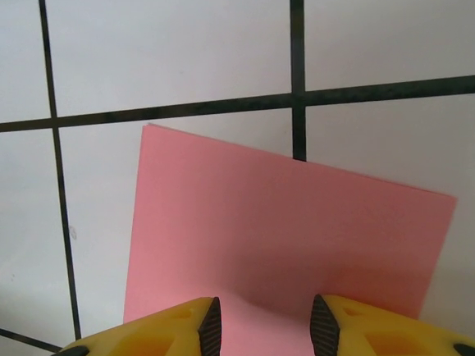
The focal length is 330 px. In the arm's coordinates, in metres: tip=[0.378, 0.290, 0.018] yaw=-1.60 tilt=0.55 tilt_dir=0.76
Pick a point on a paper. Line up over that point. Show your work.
Paper: pixel (277, 230)
Where the gripper would land: (276, 304)
Offset right in the image: about 0.001 m
Offset up in the image: about 0.023 m
Image right, in the arm's axes = (cos(yaw), sin(yaw)) = (cos(-1.60), sin(-1.60)) = (-0.029, -1.000)
Image up, in the arm's axes = (-sin(yaw), cos(yaw)) = (1.000, -0.029)
Move = offset right * image right + offset up * image up = 0.001 * (-0.029, -1.000) + 0.023 * (1.000, -0.029) = (0.023, -0.002) m
Goal = tip + move = (0.378, 0.290) + (0.023, -0.002) = (0.401, 0.288) m
Distance to move = sqrt(0.023^2 + (-0.002)^2) = 0.023 m
Lined up already (within 0.02 m)? 0.023 >= 0.02, so no
